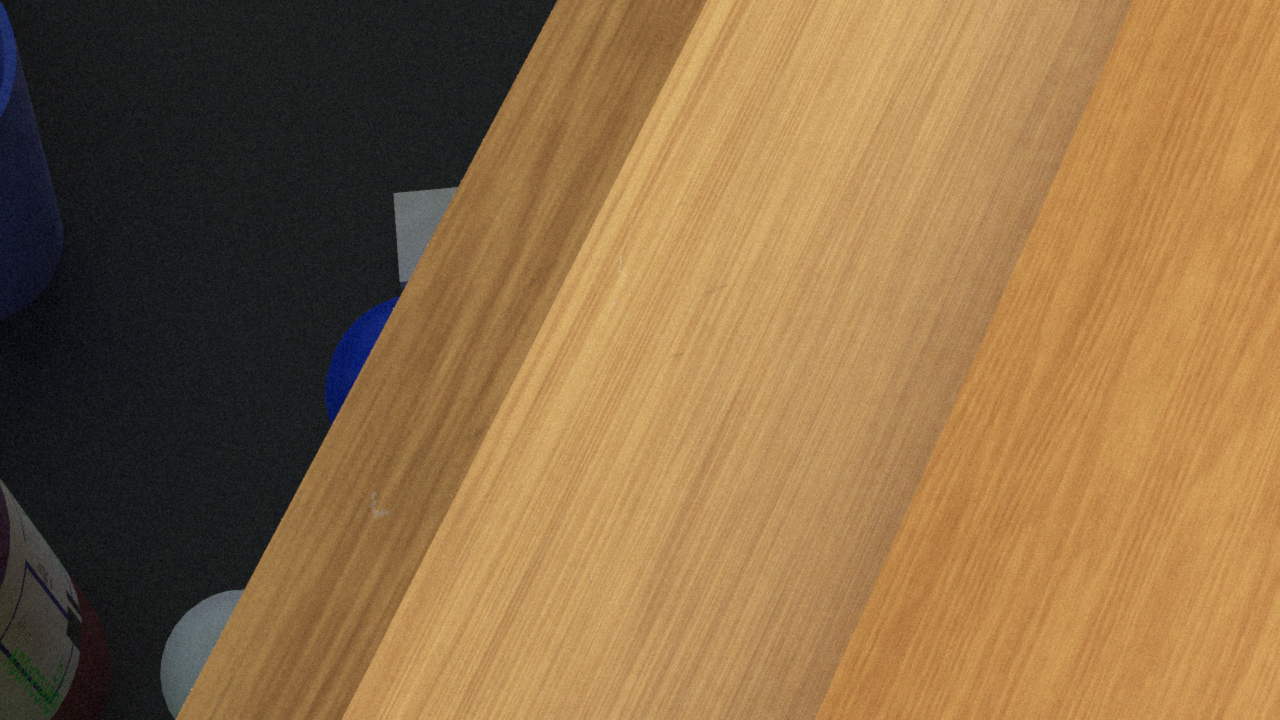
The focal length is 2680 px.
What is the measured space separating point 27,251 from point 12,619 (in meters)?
0.15

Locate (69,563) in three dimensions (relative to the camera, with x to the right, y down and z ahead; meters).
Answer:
(-0.165, 0.059, 0.775)

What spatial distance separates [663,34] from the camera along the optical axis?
39.1 cm

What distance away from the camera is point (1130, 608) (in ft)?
4.62

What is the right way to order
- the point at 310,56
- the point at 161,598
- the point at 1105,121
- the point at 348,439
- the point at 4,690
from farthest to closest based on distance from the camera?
1. the point at 1105,121
2. the point at 310,56
3. the point at 161,598
4. the point at 4,690
5. the point at 348,439

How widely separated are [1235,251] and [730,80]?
1093 millimetres

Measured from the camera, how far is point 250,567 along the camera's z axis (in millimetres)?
774

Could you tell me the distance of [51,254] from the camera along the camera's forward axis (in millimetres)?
798

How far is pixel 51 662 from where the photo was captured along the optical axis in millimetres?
698

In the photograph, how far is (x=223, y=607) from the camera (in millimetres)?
727

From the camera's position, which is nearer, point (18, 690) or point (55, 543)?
point (18, 690)

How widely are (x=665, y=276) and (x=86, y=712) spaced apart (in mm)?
349

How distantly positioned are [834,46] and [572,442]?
0.13 metres

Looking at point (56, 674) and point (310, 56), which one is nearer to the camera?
point (56, 674)

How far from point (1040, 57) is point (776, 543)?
308 millimetres

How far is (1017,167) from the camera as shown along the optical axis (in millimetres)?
1173

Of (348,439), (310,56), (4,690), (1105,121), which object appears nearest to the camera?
(348,439)

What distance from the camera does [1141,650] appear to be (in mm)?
1401

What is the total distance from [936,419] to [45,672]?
28.43 inches

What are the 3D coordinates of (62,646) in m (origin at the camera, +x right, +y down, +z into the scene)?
(-0.152, 0.075, 0.705)

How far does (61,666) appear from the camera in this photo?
0.71m

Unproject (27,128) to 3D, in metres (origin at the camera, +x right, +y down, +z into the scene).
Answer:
(-0.167, -0.063, 0.733)

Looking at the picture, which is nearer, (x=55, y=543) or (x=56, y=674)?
(x=56, y=674)
